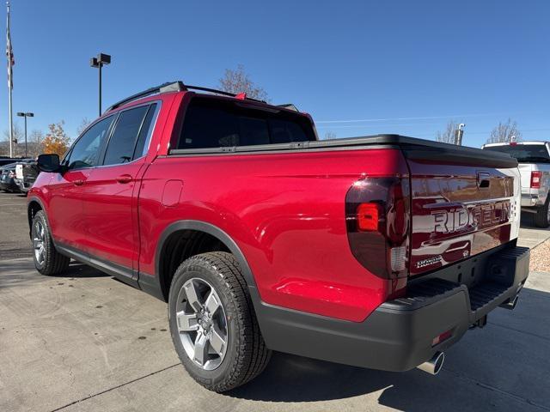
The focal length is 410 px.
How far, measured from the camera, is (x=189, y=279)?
267 centimetres

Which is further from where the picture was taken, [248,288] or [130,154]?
[130,154]

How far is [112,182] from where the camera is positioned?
3.45 metres

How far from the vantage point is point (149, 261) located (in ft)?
9.99

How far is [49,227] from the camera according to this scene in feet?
15.5

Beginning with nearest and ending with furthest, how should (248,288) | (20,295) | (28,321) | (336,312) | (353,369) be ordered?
(336,312) → (248,288) → (353,369) → (28,321) → (20,295)

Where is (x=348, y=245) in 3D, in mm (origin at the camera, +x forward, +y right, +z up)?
(1871, 332, -180)

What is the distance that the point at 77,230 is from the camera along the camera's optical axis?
407 cm

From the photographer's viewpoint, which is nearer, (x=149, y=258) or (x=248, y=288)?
(x=248, y=288)

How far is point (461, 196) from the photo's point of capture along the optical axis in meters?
2.29

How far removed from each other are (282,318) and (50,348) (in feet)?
6.63

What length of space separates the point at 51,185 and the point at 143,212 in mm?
2208

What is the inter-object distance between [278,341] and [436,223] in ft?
3.35

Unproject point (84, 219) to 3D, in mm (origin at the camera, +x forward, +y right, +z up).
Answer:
(3893, -1787, -125)

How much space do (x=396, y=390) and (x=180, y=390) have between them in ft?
4.52

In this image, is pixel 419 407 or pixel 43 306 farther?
pixel 43 306

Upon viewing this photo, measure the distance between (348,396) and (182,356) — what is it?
109 centimetres

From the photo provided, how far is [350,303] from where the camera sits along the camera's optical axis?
190 centimetres

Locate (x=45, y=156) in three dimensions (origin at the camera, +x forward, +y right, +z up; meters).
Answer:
(4.49, -2.49, 0.54)

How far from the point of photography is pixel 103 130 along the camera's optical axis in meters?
4.08

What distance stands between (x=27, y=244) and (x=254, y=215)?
644 cm

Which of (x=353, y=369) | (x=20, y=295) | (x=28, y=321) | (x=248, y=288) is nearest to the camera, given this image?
(x=248, y=288)

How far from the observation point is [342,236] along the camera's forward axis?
74.1 inches
